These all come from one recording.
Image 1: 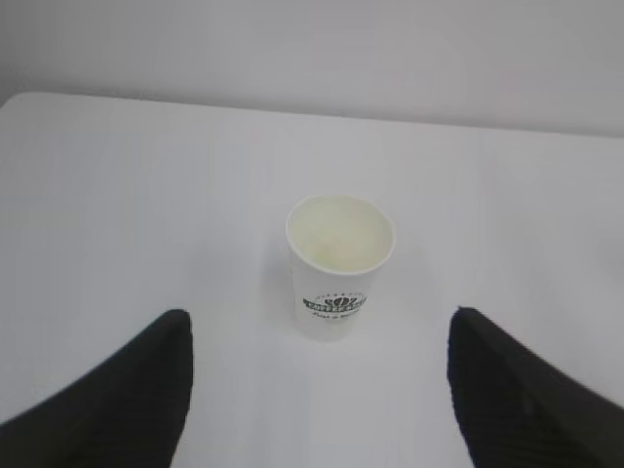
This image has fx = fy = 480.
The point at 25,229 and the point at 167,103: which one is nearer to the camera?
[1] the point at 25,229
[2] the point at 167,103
[1]

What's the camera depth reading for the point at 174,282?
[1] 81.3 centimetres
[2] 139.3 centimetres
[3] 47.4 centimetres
[3]

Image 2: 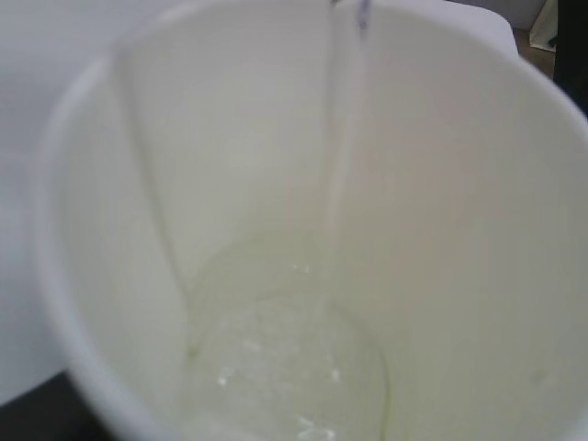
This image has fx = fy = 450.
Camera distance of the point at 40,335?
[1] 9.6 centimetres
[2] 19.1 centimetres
[2]

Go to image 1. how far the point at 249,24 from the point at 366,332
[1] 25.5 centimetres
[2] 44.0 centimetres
[2]

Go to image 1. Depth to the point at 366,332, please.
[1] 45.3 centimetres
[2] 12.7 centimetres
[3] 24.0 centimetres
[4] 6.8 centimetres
[1]

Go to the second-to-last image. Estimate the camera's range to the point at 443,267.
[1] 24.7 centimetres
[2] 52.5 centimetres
[2]

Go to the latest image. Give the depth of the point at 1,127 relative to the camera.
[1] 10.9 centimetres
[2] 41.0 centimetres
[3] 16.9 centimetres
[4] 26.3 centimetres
[4]

